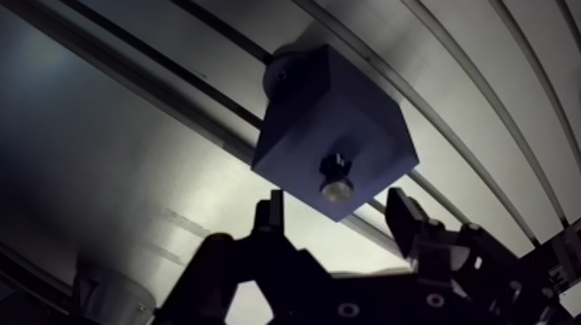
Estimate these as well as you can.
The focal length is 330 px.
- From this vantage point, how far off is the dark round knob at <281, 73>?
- Estimated at 22.5 cm.
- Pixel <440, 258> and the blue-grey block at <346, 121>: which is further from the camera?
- That's the blue-grey block at <346, 121>.
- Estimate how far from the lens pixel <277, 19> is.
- 20.9 cm or so.
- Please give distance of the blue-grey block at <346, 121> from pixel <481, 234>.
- I'd say 9.1 cm.
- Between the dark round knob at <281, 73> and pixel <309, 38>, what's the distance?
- Roughly 3.2 cm.
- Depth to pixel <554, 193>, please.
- I'd say 27.9 cm.
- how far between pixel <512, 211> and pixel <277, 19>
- roughly 32.6 cm
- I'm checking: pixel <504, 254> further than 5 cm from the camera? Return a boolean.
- True
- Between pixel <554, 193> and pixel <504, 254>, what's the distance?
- Close to 28.4 cm.
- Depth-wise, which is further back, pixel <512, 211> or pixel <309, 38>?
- It would be pixel <512, 211>.
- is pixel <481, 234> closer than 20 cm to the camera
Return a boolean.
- True
